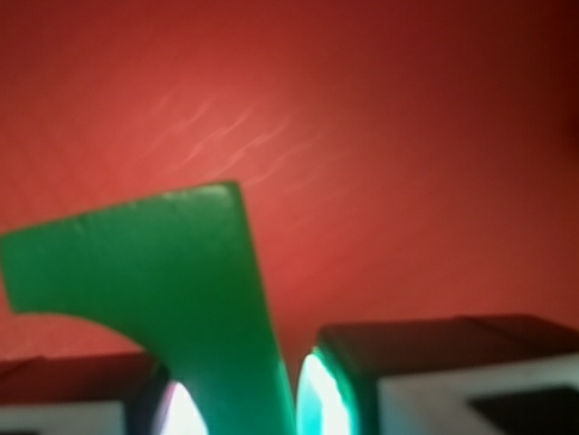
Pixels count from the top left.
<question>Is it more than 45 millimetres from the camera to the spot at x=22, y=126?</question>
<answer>yep</answer>
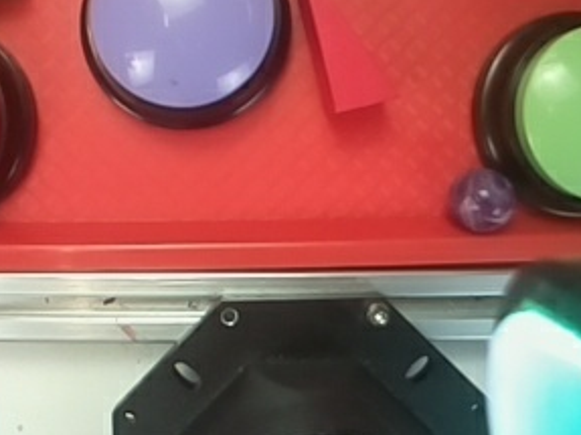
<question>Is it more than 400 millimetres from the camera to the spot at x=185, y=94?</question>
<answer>nope</answer>
